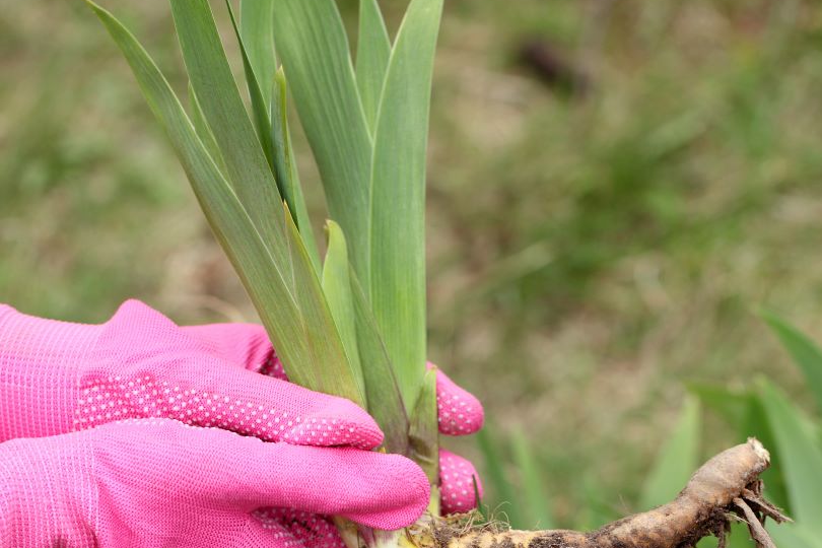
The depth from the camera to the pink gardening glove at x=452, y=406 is 83.4 centimeters.
